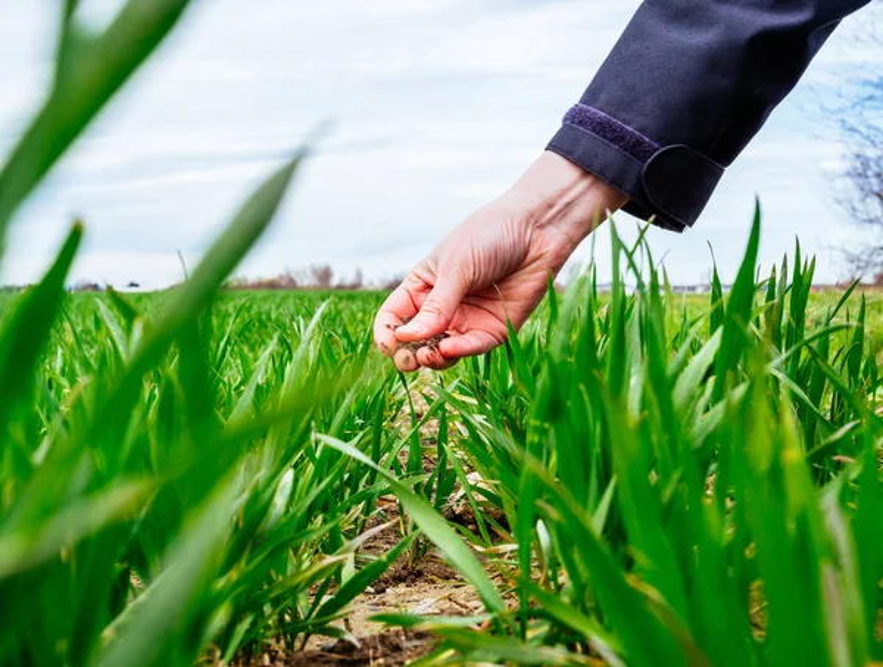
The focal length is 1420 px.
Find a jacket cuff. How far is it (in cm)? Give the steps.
Pixel: (639, 167)
Edges: (562, 125), (705, 203)
Size in pixels = sqrt((705 - 562)^2 + (203 - 125)^2) = 163 px
Physical size ≈ 12.5 cm
Distance from the camera = focal length * physical size / size in pixels = 1420 * 12.5 / 163 = 108.9 cm
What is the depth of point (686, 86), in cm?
105.6
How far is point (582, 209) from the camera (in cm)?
112.3
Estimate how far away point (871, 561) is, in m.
0.66
